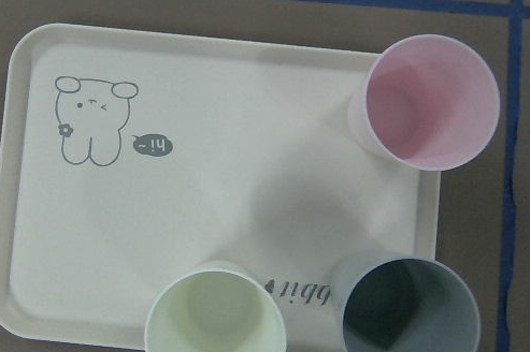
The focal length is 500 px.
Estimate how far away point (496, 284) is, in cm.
35.8
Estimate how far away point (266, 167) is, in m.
0.359
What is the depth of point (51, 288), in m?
0.355
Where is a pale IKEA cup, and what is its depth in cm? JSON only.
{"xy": [214, 330], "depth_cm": 35.2}
